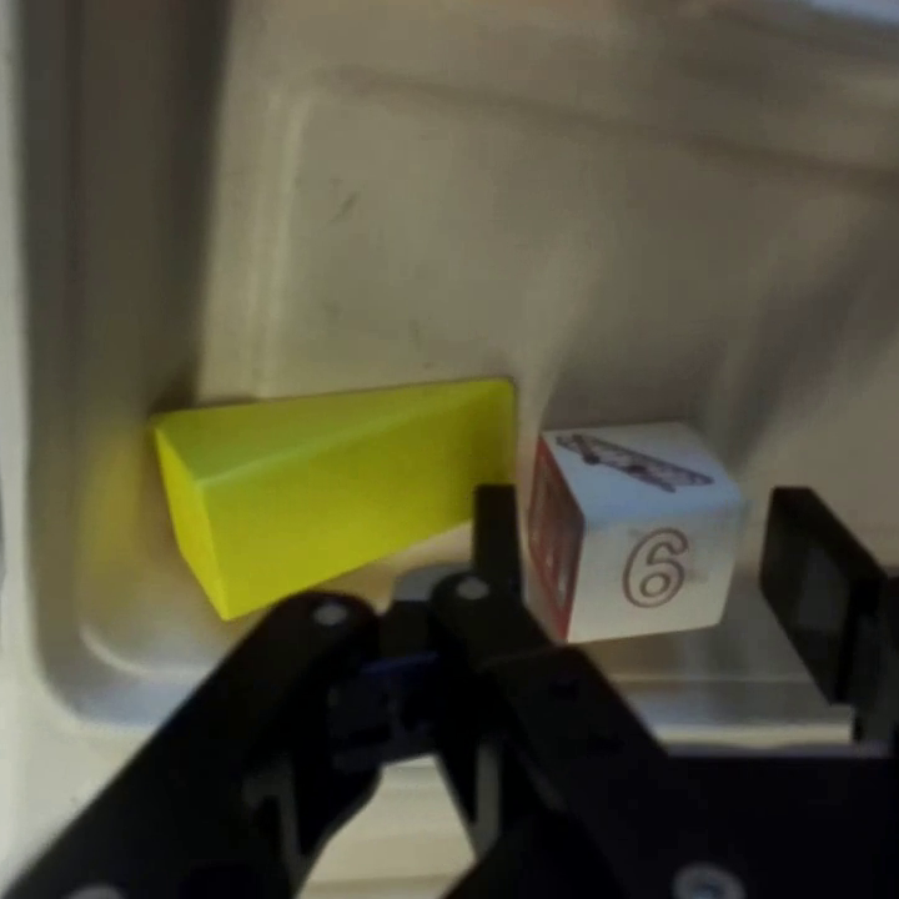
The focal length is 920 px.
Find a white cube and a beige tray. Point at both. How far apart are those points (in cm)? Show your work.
White cube: at (651, 538), depth ≈ 15.7 cm
Beige tray: at (667, 249), depth ≈ 16.7 cm
Gap in the image plane ≈ 5.2 cm
Depth gap = 16.7 − 15.7 = 1.0 cm
Distance = √(gap in the image plane² + depth gap²) = √(5.2² + 1.0²) = 5.3 cm
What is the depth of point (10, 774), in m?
0.199
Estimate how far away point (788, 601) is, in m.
0.160
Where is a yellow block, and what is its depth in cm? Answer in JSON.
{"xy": [343, 480], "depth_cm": 15.6}
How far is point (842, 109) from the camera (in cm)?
15.9
